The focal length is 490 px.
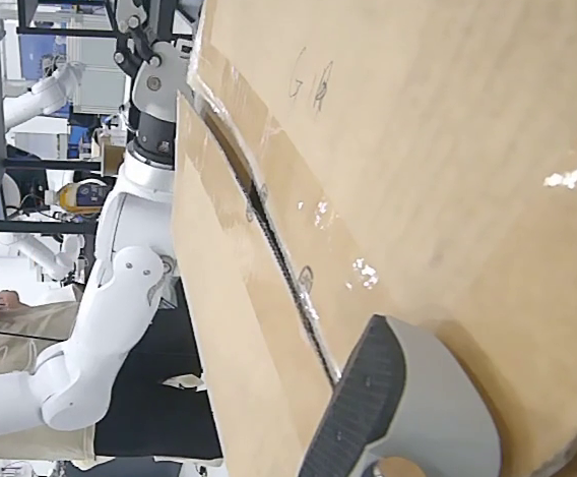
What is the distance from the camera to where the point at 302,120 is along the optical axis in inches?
6.47

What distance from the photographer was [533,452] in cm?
8.4

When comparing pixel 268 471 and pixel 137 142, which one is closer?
pixel 268 471

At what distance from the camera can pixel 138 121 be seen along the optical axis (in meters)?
0.44

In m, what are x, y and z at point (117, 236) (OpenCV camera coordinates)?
(-0.163, 0.003, 0.464)

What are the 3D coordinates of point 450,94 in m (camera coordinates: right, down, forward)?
(0.029, -0.026, 0.107)

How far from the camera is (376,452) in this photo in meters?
0.08

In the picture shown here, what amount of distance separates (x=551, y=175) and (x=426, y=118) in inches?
1.25

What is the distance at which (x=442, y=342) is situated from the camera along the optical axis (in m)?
0.10

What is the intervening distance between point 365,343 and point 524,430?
2.8 centimetres

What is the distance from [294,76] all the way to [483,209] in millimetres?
93

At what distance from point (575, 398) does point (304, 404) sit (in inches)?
3.23

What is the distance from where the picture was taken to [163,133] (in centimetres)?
43.8

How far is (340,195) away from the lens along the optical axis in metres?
0.14

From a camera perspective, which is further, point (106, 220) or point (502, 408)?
point (106, 220)

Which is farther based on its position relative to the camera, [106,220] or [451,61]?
[106,220]

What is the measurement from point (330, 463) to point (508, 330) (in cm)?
3.6

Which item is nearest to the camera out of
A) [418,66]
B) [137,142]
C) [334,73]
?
[418,66]

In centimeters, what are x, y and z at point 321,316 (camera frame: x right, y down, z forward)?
(0.9, 2.3, 14.2)

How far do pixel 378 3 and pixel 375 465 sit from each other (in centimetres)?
10.4

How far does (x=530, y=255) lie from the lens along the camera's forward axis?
3.46 inches

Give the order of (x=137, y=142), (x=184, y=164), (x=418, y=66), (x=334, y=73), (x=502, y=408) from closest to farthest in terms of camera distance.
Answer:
(x=502, y=408)
(x=418, y=66)
(x=334, y=73)
(x=184, y=164)
(x=137, y=142)

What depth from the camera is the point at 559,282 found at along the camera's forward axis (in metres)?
0.08
